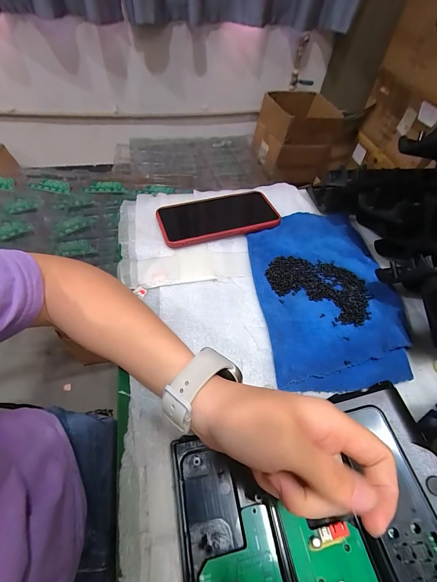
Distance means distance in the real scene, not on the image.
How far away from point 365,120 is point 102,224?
1401 mm

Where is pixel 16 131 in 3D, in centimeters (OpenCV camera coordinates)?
(-95.4, -75.3, 131.7)

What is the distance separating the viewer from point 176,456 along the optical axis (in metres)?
0.225

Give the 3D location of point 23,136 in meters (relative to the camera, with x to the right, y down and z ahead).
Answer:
(-0.929, -0.736, 1.331)

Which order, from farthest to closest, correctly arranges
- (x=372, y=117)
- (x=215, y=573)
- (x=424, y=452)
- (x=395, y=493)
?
(x=372, y=117), (x=424, y=452), (x=215, y=573), (x=395, y=493)

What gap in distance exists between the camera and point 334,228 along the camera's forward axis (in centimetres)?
39.5

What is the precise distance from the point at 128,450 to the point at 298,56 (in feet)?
5.236

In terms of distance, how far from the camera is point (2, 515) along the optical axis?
0.228 meters

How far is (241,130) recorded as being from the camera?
154.0cm

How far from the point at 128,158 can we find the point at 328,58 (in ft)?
3.545

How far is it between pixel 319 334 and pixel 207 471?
17.0 centimetres

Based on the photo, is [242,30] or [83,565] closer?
[83,565]

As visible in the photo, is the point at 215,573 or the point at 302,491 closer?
the point at 302,491

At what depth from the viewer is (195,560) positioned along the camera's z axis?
19.2 cm

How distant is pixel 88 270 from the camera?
0.291m

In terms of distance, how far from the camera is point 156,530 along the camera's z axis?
0.674ft

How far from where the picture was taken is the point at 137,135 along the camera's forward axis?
1.422 metres

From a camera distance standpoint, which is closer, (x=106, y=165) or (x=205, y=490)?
(x=205, y=490)

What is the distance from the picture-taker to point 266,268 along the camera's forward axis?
0.350 meters

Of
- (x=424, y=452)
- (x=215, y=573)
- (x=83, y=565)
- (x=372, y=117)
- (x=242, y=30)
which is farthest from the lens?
(x=372, y=117)

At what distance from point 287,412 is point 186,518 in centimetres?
12.6

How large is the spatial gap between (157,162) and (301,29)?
2.622ft

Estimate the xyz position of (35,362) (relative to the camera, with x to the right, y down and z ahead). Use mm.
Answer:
(-686, 266, 1044)
